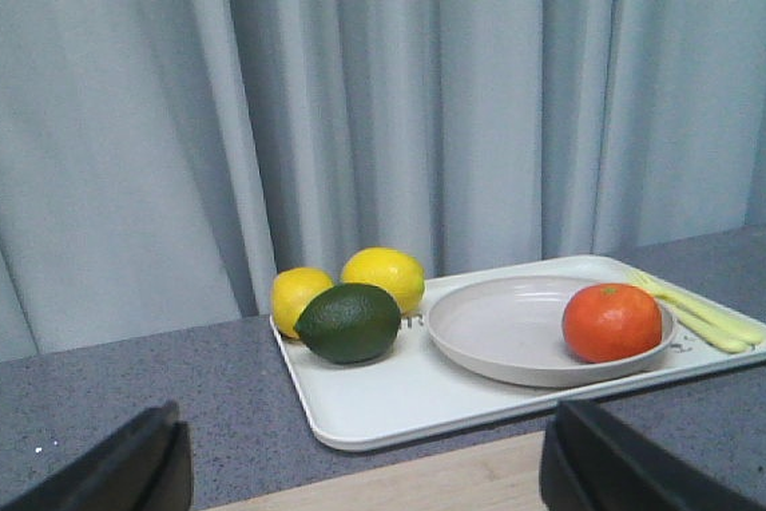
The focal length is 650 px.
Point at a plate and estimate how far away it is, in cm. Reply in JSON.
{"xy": [496, 327], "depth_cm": 59.6}
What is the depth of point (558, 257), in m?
0.79
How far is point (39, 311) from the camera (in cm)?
62.2
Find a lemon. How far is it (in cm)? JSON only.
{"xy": [387, 268], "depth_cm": 60.5}
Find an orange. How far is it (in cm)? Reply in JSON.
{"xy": [612, 320], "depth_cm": 47.6}
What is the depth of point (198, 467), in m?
0.43
